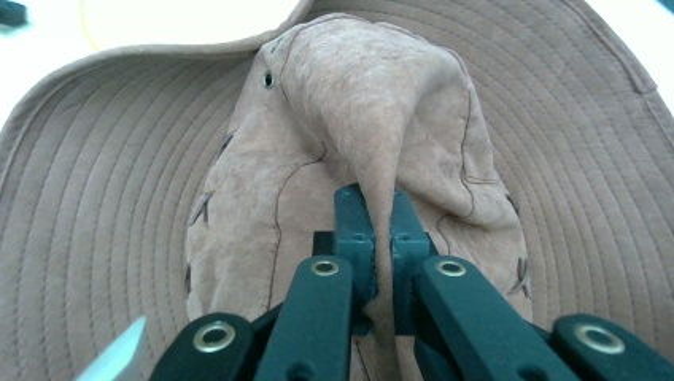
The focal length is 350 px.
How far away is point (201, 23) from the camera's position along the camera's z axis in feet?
1.06

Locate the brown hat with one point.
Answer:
(382, 119)

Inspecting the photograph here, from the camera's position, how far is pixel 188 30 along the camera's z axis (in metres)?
0.32

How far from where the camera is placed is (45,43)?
12.84 inches

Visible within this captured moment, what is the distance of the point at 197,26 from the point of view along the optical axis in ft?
1.06
